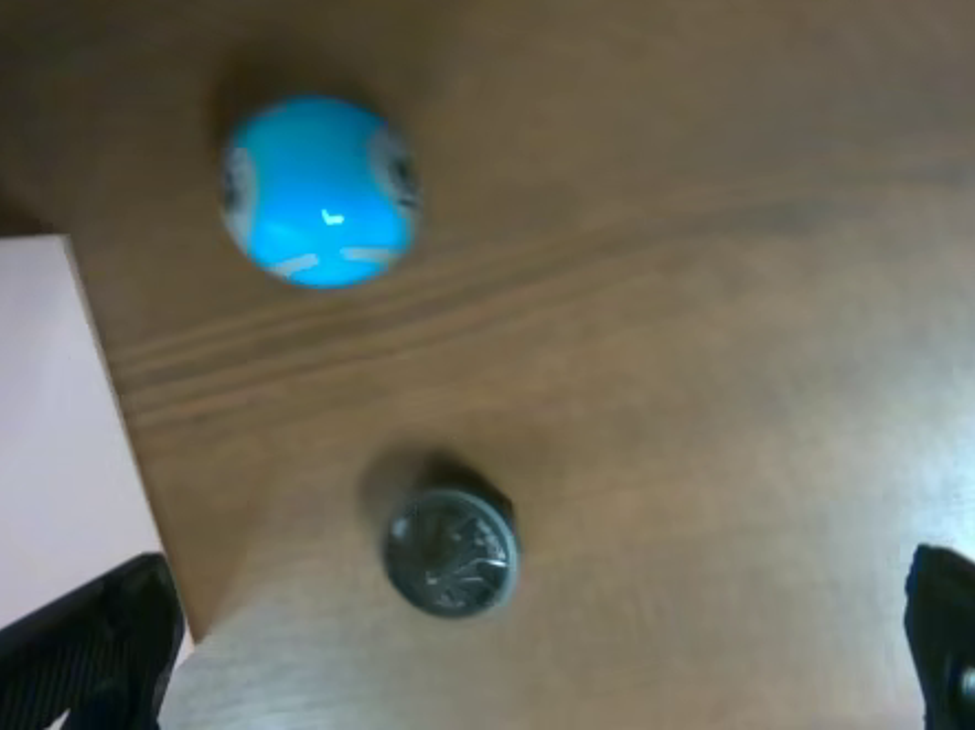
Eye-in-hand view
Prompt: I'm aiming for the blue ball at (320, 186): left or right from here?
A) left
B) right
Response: A

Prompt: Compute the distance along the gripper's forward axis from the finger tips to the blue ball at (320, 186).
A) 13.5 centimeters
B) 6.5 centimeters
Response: A

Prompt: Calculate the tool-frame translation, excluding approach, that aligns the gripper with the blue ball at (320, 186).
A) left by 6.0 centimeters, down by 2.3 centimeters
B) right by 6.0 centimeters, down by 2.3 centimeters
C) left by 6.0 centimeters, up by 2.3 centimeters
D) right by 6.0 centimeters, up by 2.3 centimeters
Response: C

